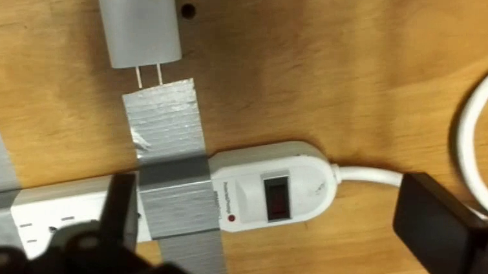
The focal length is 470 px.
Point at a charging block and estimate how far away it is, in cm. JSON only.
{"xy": [141, 26], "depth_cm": 25.6}
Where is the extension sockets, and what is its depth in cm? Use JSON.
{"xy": [59, 207], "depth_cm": 30.7}
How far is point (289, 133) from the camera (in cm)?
31.9
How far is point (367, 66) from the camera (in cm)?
30.0
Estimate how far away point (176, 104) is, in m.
0.31
